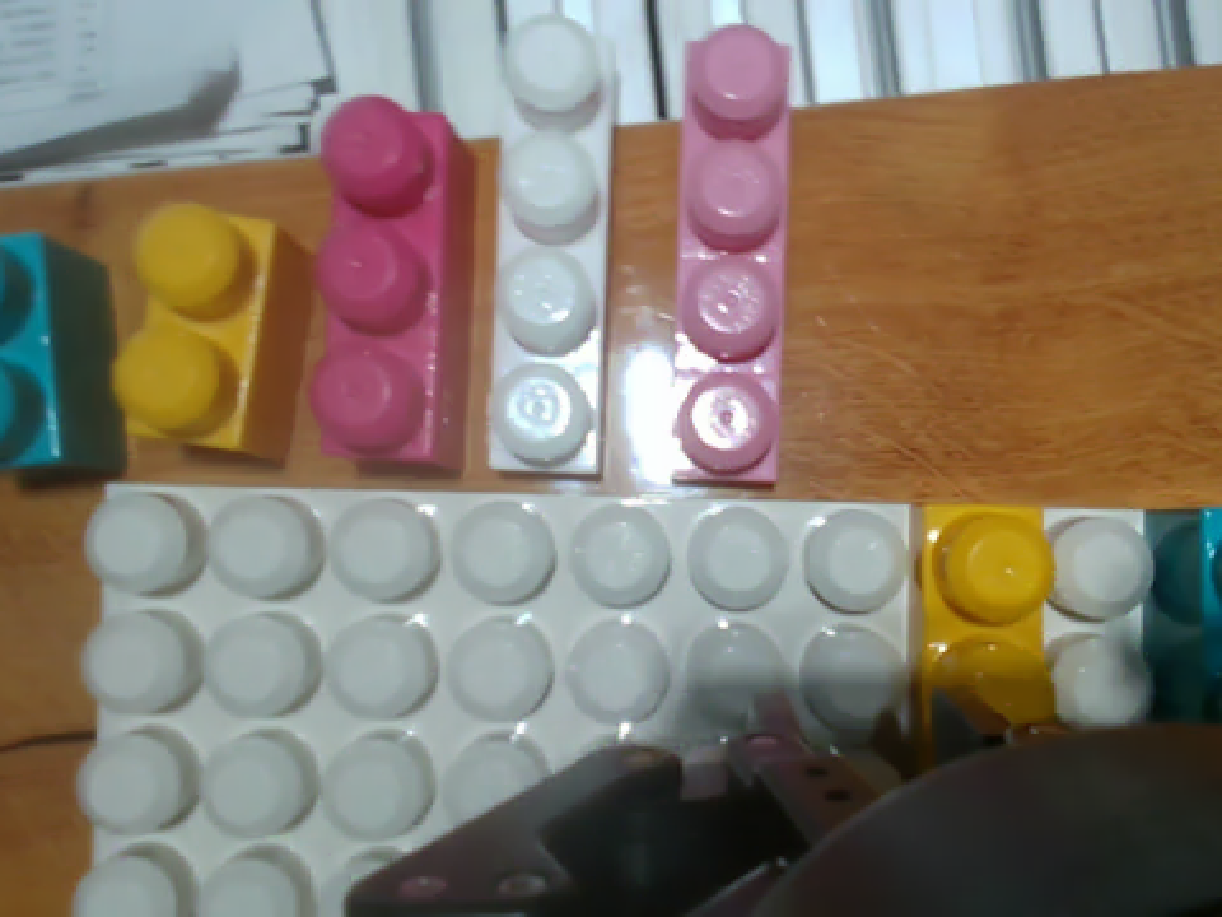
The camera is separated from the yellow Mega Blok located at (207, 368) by 30 cm.
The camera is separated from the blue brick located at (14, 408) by 29 cm.
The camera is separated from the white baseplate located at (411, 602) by 32 cm.
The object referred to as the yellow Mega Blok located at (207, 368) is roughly 6 cm long.
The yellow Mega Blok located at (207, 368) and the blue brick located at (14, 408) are 5 cm apart.
